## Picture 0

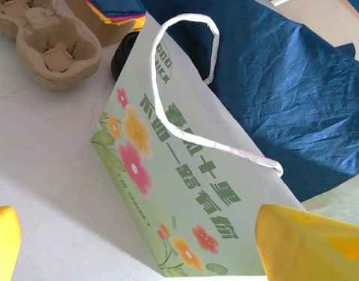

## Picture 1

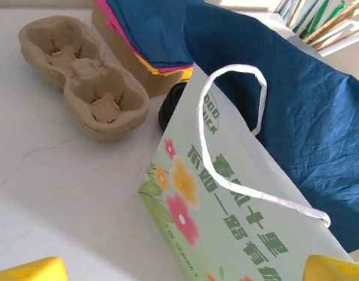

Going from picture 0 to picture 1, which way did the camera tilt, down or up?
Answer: Up.
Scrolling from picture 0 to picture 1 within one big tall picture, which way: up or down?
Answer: Up.
